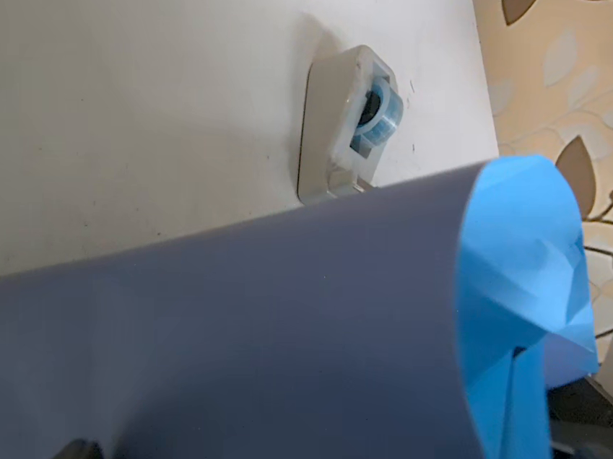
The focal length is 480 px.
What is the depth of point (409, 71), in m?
0.513
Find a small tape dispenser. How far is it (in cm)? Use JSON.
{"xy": [349, 123], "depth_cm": 34.6}
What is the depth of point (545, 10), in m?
0.711
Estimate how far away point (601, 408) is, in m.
0.189
